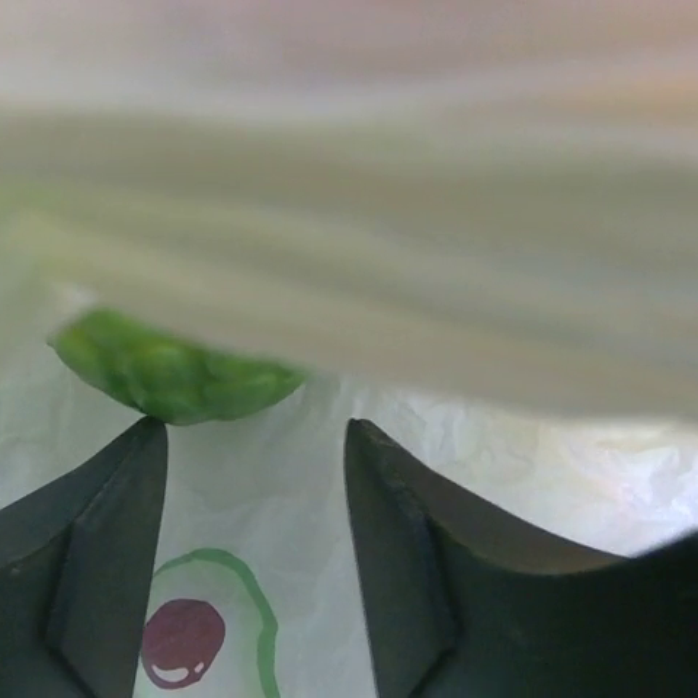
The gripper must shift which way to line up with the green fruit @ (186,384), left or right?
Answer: left
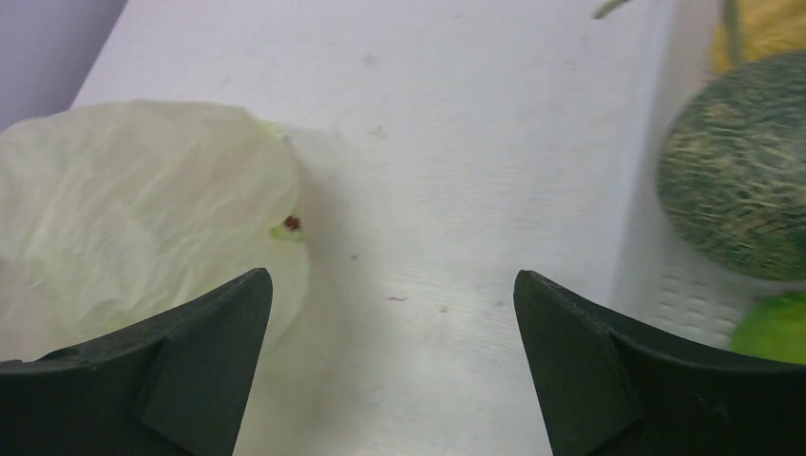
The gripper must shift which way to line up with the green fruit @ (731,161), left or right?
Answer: right
